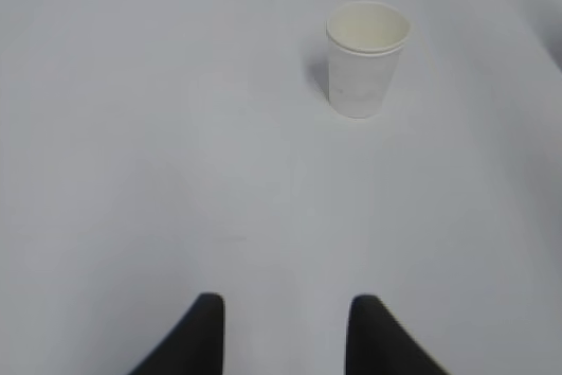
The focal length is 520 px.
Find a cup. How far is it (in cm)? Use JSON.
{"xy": [368, 32], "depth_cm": 47.5}
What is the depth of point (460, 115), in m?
0.504
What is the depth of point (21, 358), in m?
0.356
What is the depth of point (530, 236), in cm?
41.4
